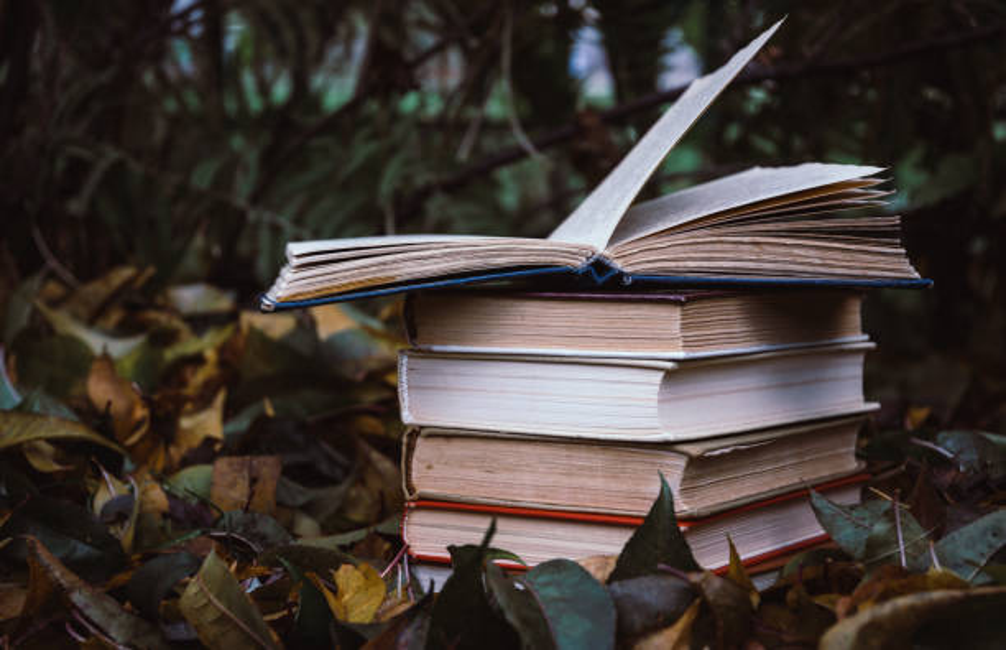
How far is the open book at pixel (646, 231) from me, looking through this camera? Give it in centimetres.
About 57.3 centimetres
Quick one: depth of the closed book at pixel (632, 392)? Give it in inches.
About 21.9 inches
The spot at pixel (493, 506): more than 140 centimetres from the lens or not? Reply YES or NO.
NO
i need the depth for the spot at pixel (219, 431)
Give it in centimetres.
About 73.1 centimetres
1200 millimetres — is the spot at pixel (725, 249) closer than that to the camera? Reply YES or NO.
YES
